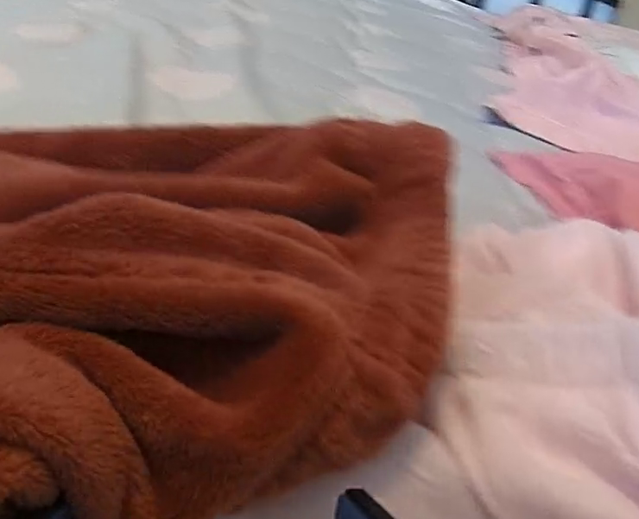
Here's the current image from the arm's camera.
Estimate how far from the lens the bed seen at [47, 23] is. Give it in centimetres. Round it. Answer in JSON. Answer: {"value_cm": 58}
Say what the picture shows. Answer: Several soft fabric items in brown and shades of pink are lying on a pale patterned sheet.
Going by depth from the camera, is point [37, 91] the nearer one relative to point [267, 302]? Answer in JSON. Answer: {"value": false}
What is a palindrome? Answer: A palindrome is a word or phrase that reads the same forwards and backwards.
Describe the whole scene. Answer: A plush reddish-brown fabric item lies bunched up on the left, on a pale blue-green sheet with whitish spots. Light pink and deeper pink cloth items are spread out on the right. A small dark tip pokes in at the bottom edge.
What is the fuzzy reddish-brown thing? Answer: It is a piece of soft, plush fabric, possibly a garment or a blanket.
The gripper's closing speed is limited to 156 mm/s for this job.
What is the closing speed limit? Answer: The closing speed limit is 156 mm/s.
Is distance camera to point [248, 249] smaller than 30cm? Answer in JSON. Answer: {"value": true}
